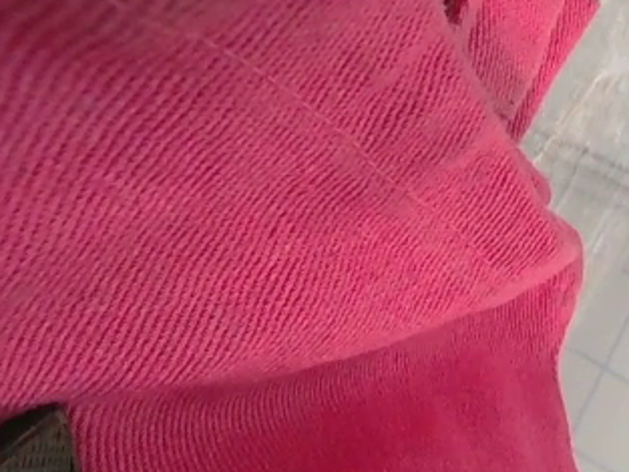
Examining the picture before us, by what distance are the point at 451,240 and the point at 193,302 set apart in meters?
0.048

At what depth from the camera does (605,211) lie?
42.0cm

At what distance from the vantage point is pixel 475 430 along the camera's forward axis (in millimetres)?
147

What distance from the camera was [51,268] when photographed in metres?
0.083

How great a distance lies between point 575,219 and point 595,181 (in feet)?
0.069

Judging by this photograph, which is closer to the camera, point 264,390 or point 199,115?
point 199,115

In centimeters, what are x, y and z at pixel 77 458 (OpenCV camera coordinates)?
(-2.8, 2.7, 10.3)

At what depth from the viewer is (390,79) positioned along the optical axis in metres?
0.101

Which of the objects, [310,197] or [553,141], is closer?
[310,197]

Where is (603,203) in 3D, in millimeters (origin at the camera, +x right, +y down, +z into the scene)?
(155, -17, 406)

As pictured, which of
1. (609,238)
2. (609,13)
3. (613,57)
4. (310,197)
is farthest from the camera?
(609,238)

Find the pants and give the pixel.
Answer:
(157,85)

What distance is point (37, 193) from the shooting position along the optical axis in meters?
0.078

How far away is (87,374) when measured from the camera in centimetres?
9.5

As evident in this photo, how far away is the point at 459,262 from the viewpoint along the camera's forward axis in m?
0.133

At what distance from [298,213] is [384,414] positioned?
4.8cm

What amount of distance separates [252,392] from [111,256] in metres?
0.038

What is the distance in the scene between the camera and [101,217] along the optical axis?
8.4 cm
